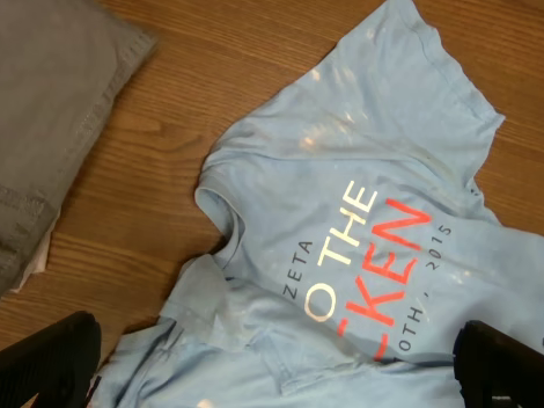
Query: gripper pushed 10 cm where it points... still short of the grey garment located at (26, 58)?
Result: Yes
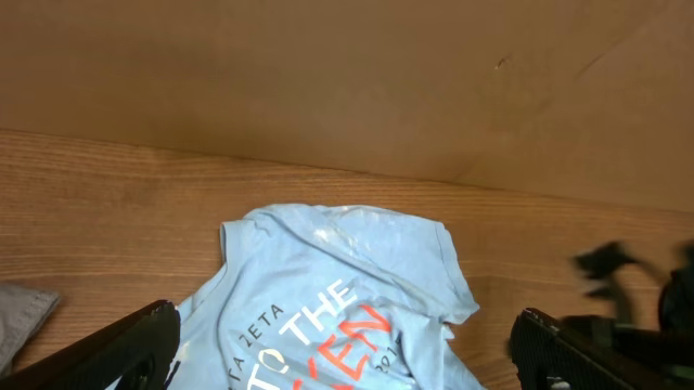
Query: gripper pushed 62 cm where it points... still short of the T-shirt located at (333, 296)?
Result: No
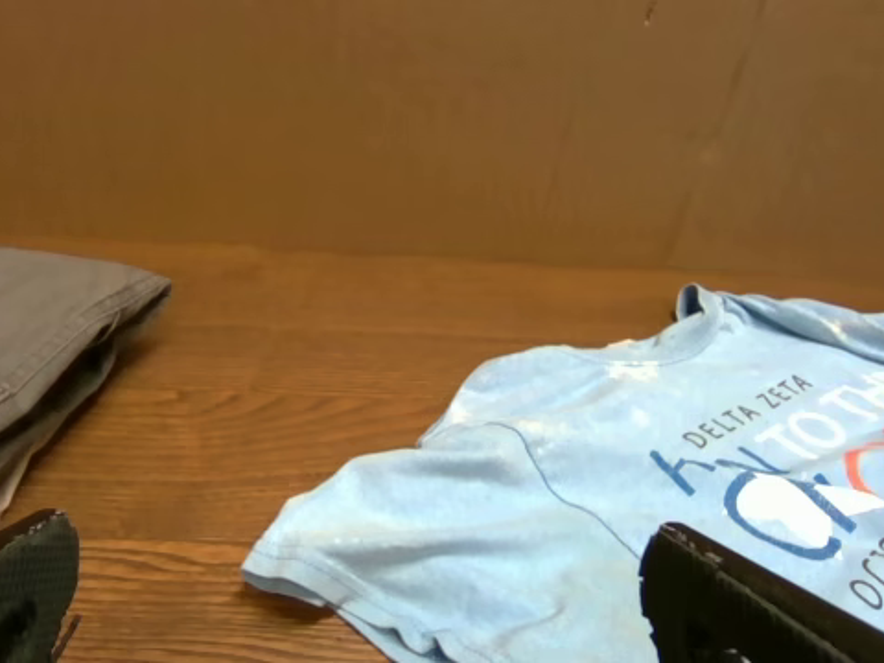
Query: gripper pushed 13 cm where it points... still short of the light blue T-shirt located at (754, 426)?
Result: Yes
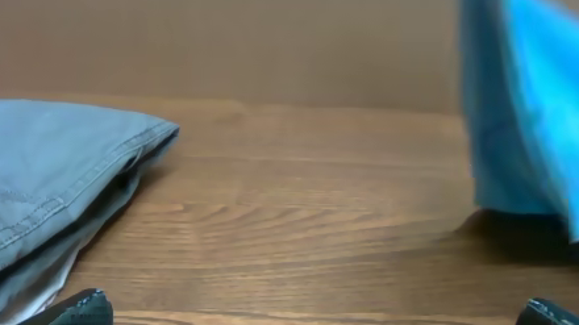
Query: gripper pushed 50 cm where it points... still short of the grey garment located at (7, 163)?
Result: No
